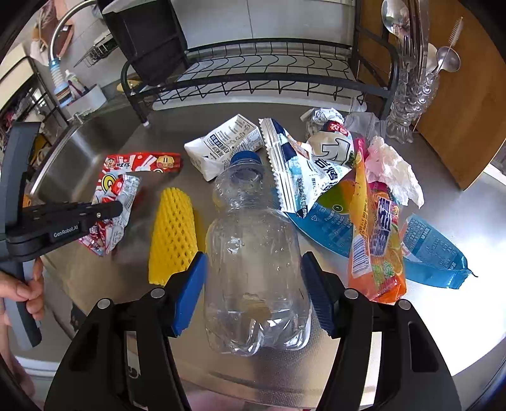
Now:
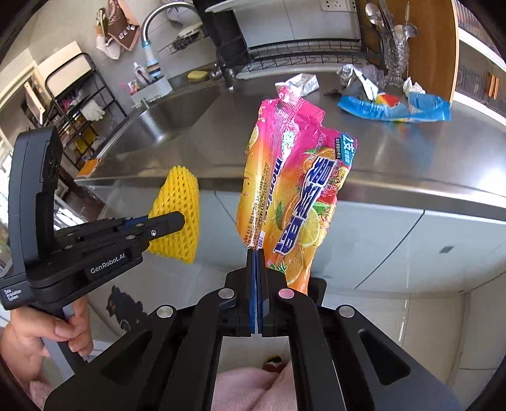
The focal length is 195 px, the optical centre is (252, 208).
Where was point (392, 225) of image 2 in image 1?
hidden
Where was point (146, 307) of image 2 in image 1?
hidden
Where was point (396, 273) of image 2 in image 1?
hidden
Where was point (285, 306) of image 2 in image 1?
on the gripper
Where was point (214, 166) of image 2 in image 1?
hidden
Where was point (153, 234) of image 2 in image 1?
moved
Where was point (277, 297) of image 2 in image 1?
on the gripper
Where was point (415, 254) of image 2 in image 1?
hidden
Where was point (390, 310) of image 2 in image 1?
hidden
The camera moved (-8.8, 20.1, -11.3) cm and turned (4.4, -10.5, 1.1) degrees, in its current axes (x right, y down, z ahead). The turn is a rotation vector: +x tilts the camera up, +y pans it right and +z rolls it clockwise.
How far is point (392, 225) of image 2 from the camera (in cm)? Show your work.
Match in image 1: hidden, so can't triangulate
Depth ≈ 26.7 cm
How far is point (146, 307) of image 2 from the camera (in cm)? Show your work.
Match in image 1: hidden, so can't triangulate
Depth ≈ 104.0 cm
